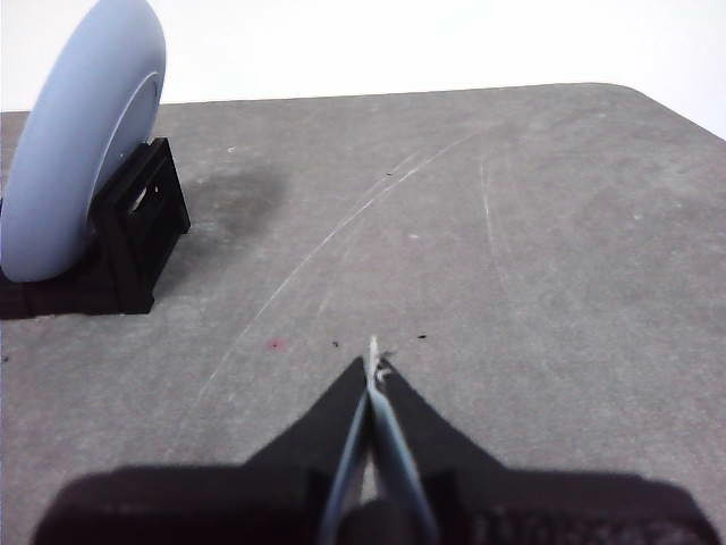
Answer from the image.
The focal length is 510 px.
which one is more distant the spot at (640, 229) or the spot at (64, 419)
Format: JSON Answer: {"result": "spot at (640, 229)"}
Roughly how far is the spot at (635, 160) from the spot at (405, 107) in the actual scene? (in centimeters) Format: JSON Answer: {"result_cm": 30.2}
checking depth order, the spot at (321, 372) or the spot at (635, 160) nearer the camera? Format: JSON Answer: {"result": "spot at (321, 372)"}
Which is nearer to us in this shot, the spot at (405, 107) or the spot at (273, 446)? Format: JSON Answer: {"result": "spot at (273, 446)"}
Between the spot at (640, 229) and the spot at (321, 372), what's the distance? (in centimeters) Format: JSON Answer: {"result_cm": 28.6}
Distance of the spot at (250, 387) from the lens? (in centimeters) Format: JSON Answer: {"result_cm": 28.1}
